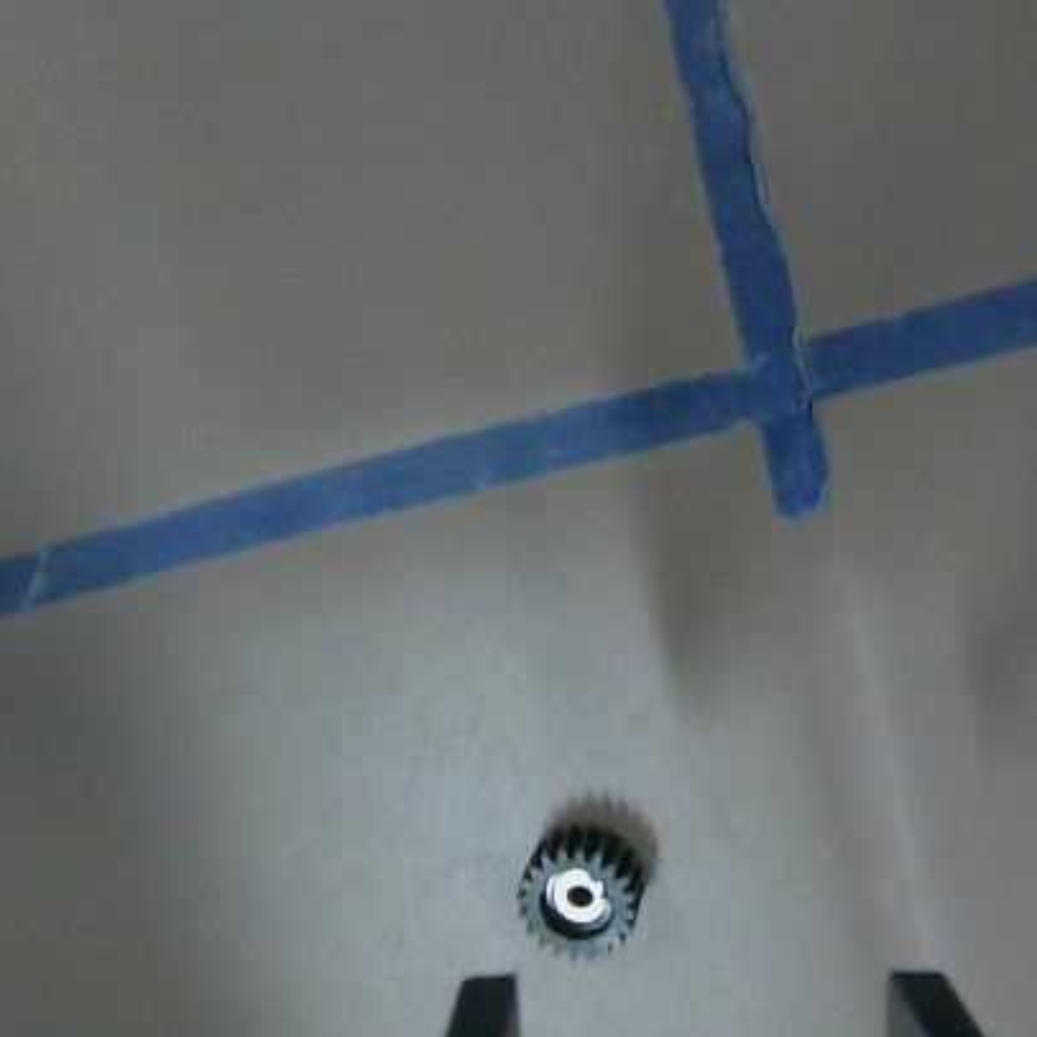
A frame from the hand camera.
From the image, the width of the small dark toothed bearing gear is estimated at 21 mm.
The small dark toothed bearing gear has a depth from the camera of 217 mm.
